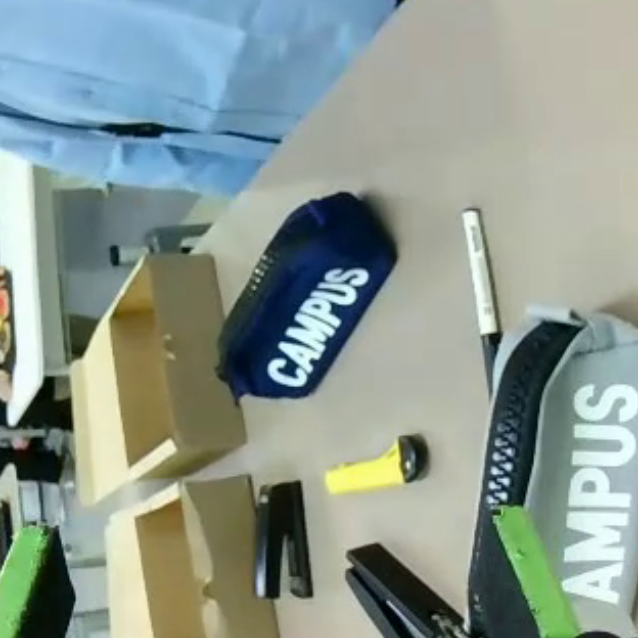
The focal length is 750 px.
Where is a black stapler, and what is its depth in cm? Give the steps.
Pixel: (279, 514)
Edge pixels: (256, 539), (307, 539)
Apparent size = 307 - 256 = 51 px
Physical size ≈ 5.1 cm
Depth = focal length · physical size / apparent size = 750 · 5.1 / 51 = 75.0 cm
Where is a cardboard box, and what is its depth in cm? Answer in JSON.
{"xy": [133, 412], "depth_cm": 99.8}
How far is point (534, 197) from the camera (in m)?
0.46
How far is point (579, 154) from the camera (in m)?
0.42
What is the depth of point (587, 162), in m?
0.41
